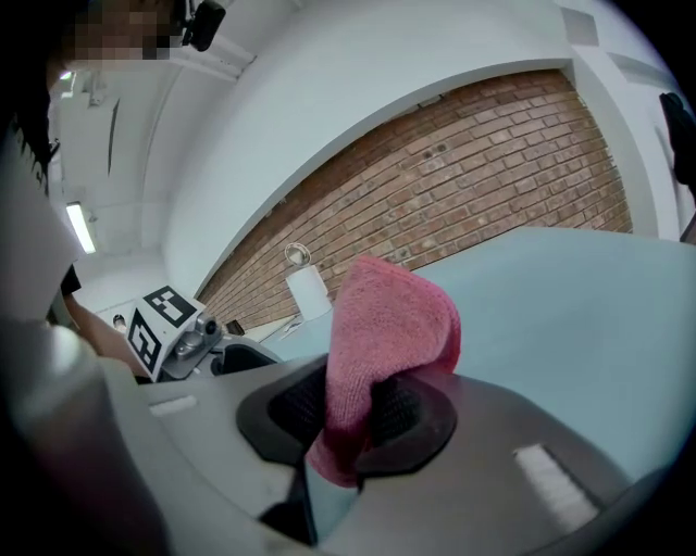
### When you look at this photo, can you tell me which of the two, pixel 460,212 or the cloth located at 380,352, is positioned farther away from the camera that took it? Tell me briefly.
Pixel 460,212, by depth.

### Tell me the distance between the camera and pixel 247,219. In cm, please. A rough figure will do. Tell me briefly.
87 cm or so.

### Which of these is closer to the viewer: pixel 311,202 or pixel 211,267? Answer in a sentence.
Pixel 311,202 is nearer.

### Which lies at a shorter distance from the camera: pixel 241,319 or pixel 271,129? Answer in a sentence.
Pixel 271,129 is closest.

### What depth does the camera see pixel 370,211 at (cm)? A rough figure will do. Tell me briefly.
Close to 73 cm.

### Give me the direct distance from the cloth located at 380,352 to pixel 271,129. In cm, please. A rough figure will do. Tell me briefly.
roughly 110 cm

